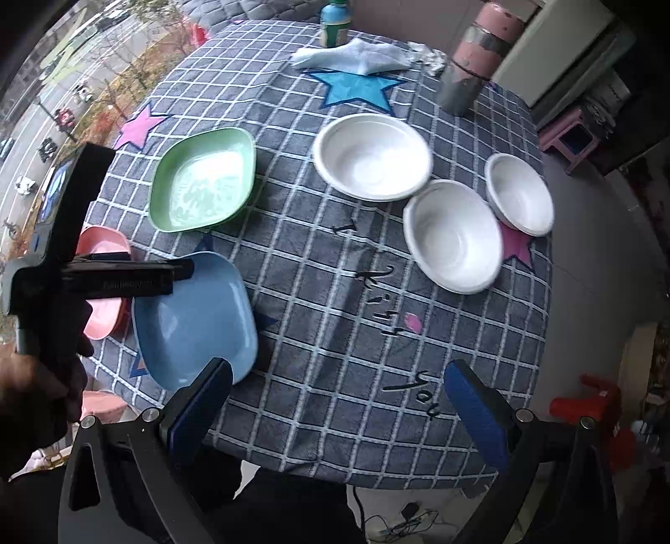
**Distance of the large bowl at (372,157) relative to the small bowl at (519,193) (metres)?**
0.284

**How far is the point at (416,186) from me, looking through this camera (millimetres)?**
298

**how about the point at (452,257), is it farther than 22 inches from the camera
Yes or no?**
no

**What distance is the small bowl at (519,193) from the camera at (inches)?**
14.4

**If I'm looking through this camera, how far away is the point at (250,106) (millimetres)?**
349

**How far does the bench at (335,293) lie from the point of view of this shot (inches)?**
12.9

